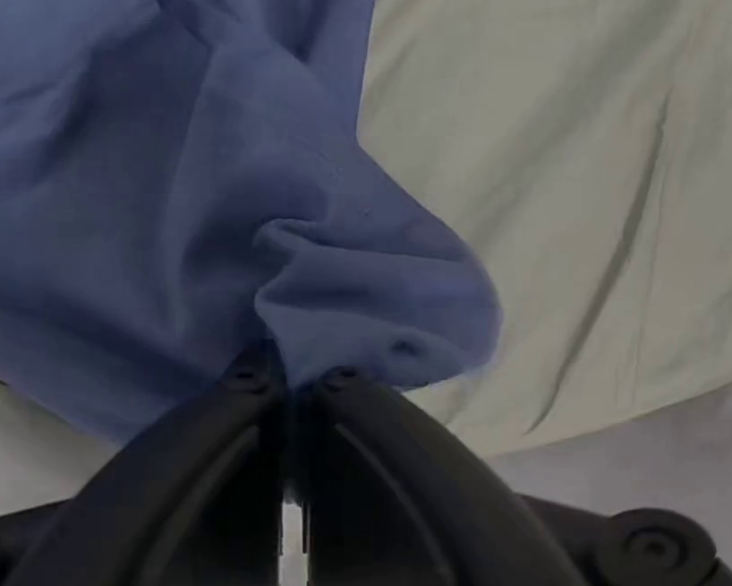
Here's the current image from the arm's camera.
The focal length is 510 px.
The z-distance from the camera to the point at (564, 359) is 16.0 cm.
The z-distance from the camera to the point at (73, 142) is 13.6 cm.
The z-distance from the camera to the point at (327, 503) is 9.8 cm.
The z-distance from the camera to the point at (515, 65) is 17.1 cm.
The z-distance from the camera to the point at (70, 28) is 14.0 cm.
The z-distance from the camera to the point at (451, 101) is 16.6 cm.
